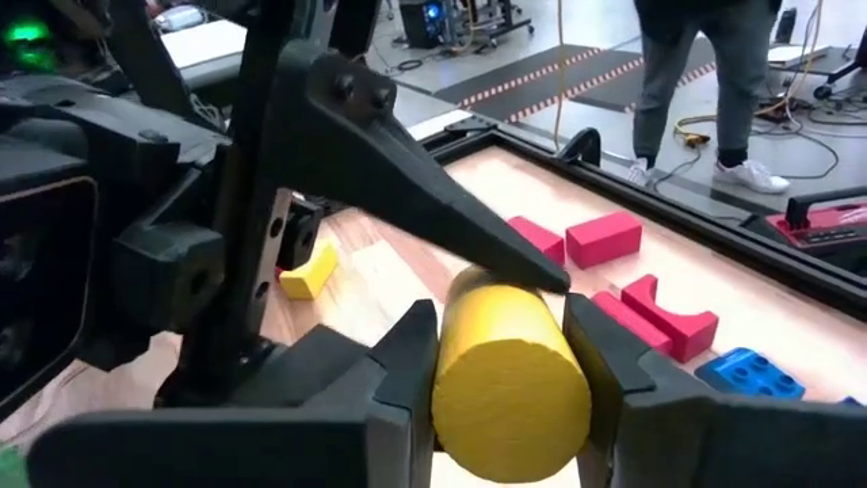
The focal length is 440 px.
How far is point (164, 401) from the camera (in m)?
0.125
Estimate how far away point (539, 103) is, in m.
3.226
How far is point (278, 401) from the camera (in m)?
0.118
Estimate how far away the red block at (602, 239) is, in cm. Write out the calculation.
Real size ≈ 6.9 cm
Edge pixels: (566, 251), (641, 227)
Size in the image = sqrt((641 - 566)^2 + (251 - 227)^2) = 79 px
Depth = focal length * real size / size in the image = 440 * 6.9 / 79 = 38.4 cm
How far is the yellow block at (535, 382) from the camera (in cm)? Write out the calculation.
Real size ≈ 2.5 cm
Edge pixels: (437, 368), (589, 390)
Size in the image = sqrt((589 - 437)^2 + (390 - 368)^2) = 154 px
Depth = focal length * real size / size in the image = 440 * 2.5 / 154 = 7.1 cm
